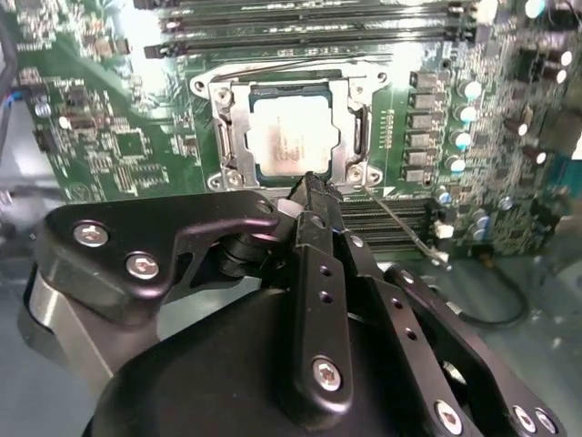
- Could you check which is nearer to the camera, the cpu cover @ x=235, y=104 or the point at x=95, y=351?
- The point at x=95, y=351
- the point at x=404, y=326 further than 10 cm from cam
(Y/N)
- N
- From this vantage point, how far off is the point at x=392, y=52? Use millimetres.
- Roughly 177 mm
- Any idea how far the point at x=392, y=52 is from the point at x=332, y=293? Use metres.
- Roughly 0.142 m
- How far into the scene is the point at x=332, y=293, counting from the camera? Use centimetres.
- Roughly 8.4 cm
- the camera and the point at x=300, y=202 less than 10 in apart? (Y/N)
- Y
